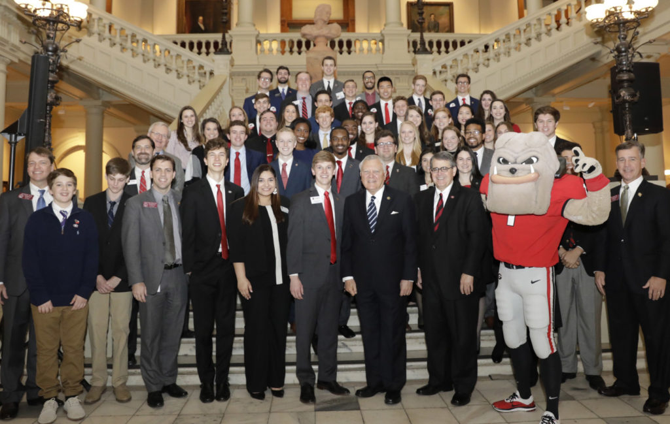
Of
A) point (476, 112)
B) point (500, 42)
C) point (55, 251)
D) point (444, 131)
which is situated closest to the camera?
point (55, 251)

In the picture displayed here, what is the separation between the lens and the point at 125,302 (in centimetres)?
461

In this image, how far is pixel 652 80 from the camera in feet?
22.4

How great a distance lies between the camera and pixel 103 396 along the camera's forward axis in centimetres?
465

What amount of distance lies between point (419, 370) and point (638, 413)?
5.97 ft

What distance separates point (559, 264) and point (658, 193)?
0.99 m

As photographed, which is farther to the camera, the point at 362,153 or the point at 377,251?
the point at 362,153

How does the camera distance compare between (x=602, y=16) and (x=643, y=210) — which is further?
(x=602, y=16)

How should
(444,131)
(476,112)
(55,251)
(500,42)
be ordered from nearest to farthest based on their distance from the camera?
1. (55,251)
2. (444,131)
3. (476,112)
4. (500,42)

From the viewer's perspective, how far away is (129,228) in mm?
4434

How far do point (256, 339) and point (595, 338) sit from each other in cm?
304

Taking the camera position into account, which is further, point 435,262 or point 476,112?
point 476,112

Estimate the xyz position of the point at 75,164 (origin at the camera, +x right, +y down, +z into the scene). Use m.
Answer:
(-8.87, -1.63, 17.97)

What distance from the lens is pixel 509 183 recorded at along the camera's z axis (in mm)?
3578

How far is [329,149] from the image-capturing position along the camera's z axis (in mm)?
5758

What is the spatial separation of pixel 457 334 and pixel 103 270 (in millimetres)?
3075

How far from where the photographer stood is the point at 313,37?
34.4 feet

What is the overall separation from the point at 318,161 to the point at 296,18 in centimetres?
1450

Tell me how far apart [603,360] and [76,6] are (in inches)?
322

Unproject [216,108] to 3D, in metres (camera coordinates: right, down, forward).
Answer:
(-2.46, -2.14, 10.87)

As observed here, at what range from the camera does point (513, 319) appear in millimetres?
3945

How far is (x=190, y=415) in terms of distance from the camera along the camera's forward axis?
4203mm

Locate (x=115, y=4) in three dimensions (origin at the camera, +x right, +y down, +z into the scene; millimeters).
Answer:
(-7160, -6766, 17141)
